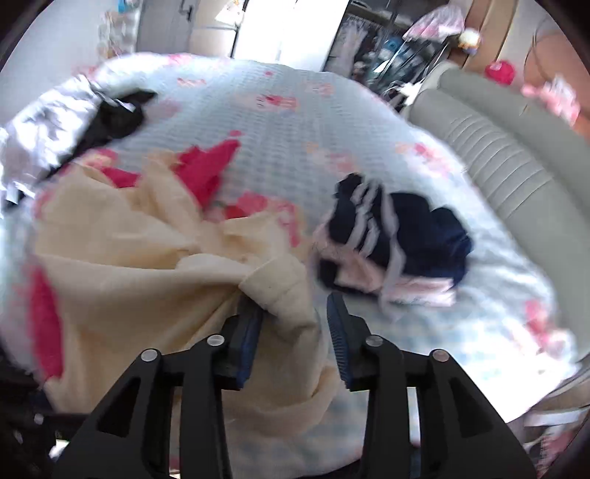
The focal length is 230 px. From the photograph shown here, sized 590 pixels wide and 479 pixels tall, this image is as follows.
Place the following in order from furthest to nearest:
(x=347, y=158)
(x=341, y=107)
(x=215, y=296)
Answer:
(x=341, y=107)
(x=347, y=158)
(x=215, y=296)

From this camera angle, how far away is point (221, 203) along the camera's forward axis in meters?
0.329

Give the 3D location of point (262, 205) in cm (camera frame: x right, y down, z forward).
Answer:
(-4.6, -6.0, 35.0)

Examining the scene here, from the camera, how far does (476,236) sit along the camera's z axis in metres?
0.375

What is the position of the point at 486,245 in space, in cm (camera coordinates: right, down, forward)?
(40.8, 0.3, 35.0)

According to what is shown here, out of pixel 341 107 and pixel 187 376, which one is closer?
pixel 187 376

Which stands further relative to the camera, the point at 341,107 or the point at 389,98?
the point at 389,98

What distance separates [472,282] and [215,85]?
978mm

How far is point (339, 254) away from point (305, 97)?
0.757 metres

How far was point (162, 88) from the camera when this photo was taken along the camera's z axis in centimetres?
60.2

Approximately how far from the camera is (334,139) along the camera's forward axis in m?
0.576

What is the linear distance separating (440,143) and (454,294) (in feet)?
2.359

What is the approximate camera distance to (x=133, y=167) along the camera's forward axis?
0.330 m

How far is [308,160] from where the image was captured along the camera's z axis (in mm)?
477

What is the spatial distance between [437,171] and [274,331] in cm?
67.9

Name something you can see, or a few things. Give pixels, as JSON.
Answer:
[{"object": "cream garment", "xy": [122, 257]}]

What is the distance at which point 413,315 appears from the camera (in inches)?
10.30

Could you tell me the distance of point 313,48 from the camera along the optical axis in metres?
1.381
